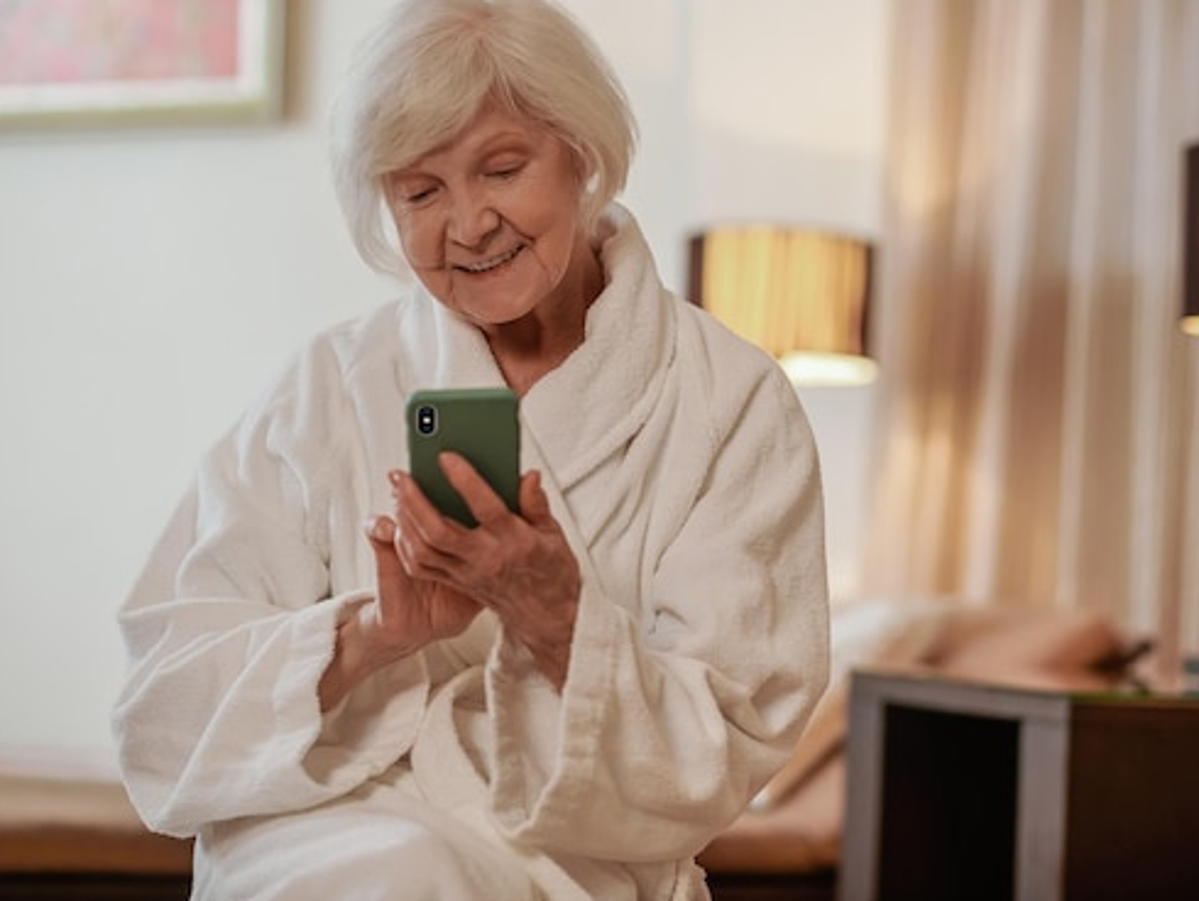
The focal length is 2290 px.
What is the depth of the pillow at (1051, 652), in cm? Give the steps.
Opposite edges: (936, 640), (1147, 654)
Real size ≈ 34.8 cm
Size in the image = √((1147 − 936)² + (654 − 640)²) = 211 px
Distance = focal length × real size ÷ size in the image = 2290 × 34.8 ÷ 211 = 377.7 cm
